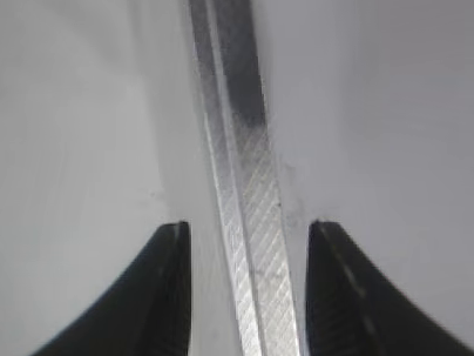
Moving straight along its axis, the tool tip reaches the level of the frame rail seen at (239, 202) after 0.047 meters.
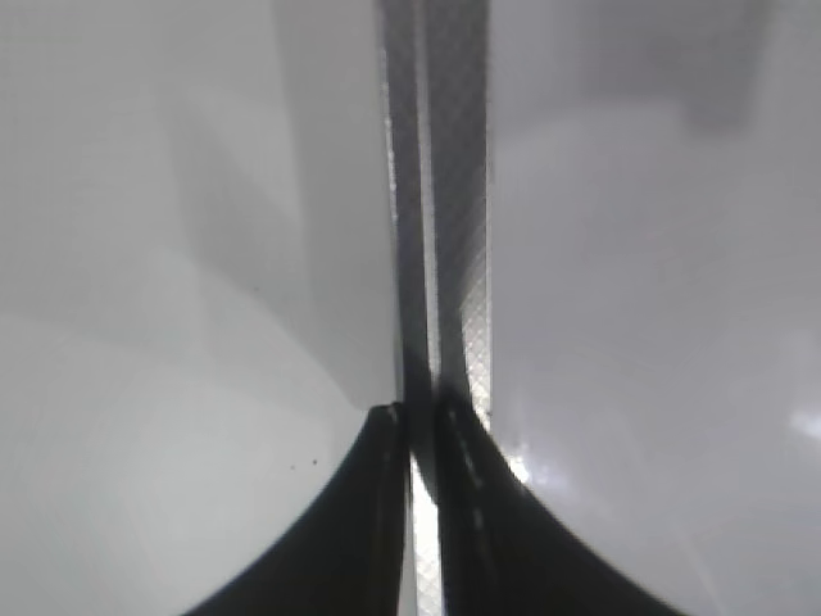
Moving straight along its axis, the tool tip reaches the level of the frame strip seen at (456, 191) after 0.006 meters.
